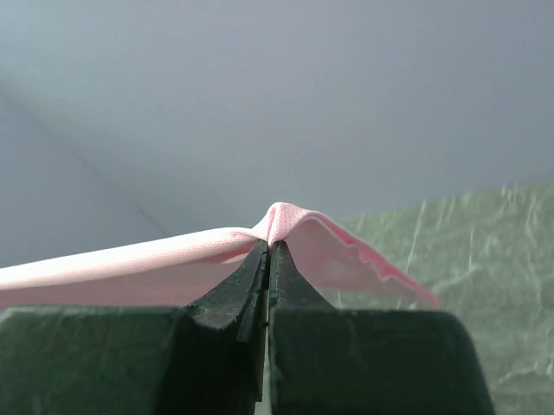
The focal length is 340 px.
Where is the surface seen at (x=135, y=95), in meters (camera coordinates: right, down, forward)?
(-0.322, -0.239, 0.733)

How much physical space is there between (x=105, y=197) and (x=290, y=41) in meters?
0.734

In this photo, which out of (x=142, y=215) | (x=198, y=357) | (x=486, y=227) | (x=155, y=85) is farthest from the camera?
(x=142, y=215)

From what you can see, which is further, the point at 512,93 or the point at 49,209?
the point at 49,209

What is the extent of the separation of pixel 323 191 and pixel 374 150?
18.2 centimetres

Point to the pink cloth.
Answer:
[286, 220]

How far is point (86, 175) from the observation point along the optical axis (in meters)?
0.967

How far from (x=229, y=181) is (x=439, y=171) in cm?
50.4

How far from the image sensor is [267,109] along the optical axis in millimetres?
695

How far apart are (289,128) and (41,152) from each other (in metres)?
0.662

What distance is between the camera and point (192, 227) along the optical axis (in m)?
1.108

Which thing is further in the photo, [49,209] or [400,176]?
[49,209]

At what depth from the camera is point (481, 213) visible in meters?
0.680

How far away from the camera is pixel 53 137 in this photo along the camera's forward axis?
901 millimetres

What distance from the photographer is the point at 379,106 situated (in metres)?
0.642

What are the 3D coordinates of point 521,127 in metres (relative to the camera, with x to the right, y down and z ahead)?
(0.439, -0.145, 0.621)

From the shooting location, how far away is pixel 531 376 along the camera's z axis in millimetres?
480

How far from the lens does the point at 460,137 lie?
66.2 cm
